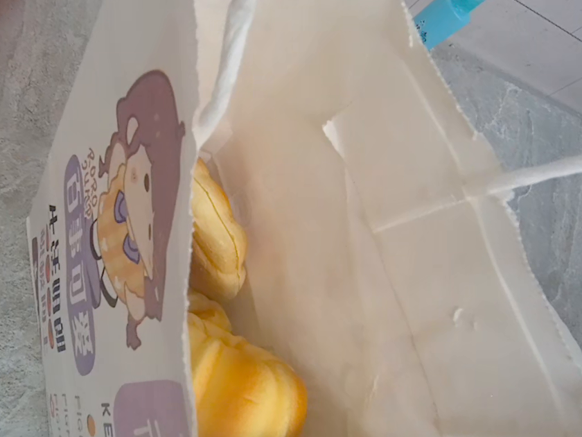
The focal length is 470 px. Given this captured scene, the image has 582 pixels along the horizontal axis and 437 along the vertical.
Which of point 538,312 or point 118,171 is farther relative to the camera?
point 538,312

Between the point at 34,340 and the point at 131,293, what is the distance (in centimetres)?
21.1

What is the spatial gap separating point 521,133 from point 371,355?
2.037ft

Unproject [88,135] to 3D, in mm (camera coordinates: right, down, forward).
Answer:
(-79, -30, 169)

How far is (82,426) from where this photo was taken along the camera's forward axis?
0.624 ft

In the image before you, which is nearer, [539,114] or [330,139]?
[330,139]

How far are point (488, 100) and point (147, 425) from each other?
0.691 metres

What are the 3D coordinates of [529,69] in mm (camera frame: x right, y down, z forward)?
(340, -206, 787)

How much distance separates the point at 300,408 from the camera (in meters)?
0.224

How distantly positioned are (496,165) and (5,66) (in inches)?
13.39

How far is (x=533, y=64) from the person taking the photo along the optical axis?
77.6 centimetres

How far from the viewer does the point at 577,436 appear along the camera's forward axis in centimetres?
16.5

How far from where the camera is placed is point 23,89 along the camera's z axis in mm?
329

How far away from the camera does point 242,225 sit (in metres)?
0.255

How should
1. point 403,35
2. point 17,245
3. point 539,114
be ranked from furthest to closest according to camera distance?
point 539,114, point 17,245, point 403,35

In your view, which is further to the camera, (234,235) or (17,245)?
(17,245)

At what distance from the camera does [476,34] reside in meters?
0.729

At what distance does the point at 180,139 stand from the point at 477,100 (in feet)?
2.158

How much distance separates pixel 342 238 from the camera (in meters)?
0.214

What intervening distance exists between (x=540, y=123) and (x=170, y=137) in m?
0.780

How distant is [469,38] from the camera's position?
73.6 cm

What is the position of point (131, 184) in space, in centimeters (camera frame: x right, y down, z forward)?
(-4.9, -0.9, 13.3)

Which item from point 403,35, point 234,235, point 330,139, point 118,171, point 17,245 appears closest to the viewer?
point 118,171
